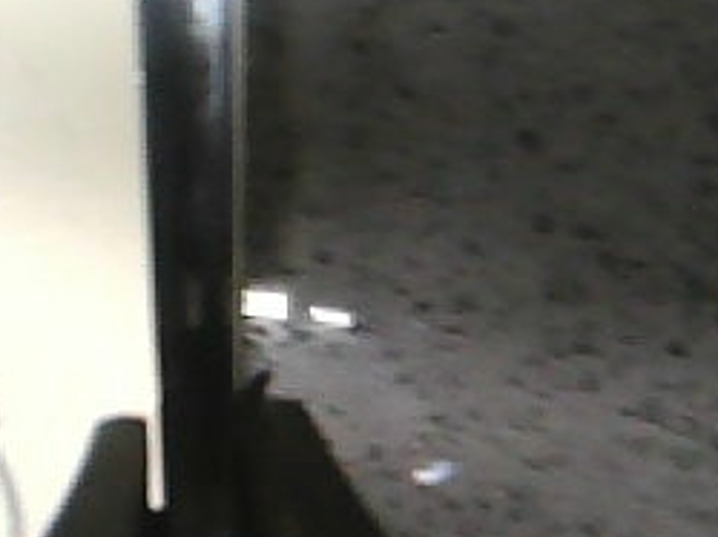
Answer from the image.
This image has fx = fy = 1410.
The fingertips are eight centimetres off the countertop.
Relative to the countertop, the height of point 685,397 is zero centimetres.
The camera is nineteen centimetres above the countertop.
